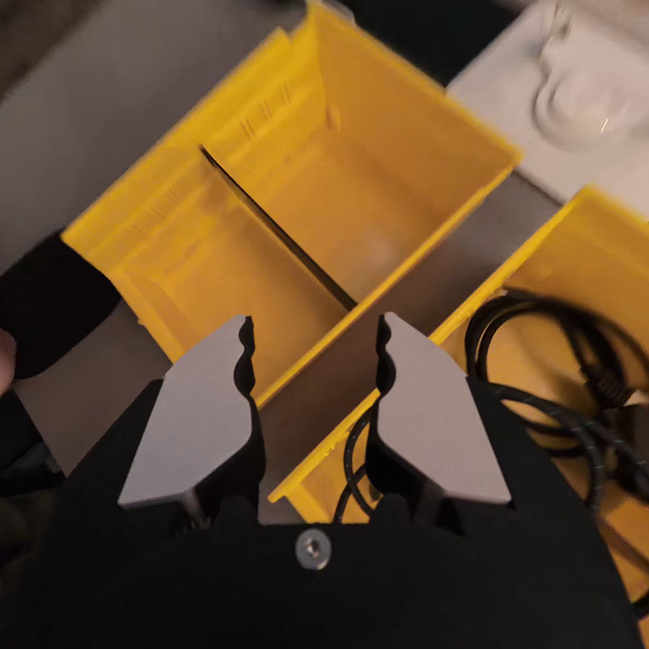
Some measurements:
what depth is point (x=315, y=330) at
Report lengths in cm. 30.8
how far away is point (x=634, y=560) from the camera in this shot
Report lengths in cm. 18.5
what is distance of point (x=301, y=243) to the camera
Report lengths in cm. 32.7
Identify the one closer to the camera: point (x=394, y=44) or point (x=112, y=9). point (x=394, y=44)
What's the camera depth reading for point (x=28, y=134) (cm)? 41.3
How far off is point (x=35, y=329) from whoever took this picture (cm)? 33.5
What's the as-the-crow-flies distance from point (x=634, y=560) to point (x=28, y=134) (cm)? 74.2
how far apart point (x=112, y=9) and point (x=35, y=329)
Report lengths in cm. 45.1
